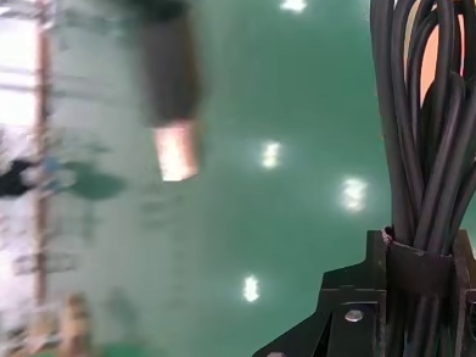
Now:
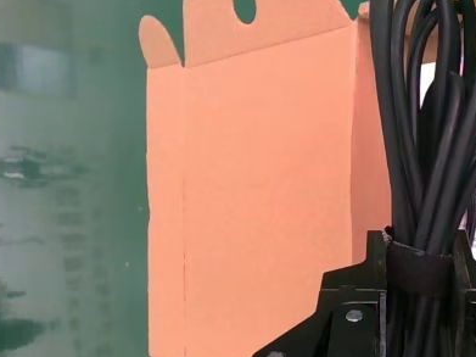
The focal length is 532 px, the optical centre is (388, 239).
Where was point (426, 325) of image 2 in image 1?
moved
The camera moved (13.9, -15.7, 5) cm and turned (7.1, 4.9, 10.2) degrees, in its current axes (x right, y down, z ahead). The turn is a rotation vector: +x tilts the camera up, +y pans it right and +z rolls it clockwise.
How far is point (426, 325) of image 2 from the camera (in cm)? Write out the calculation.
Same point in image 1: it moved, so can't triangulate
Depth ≈ 15.1 cm
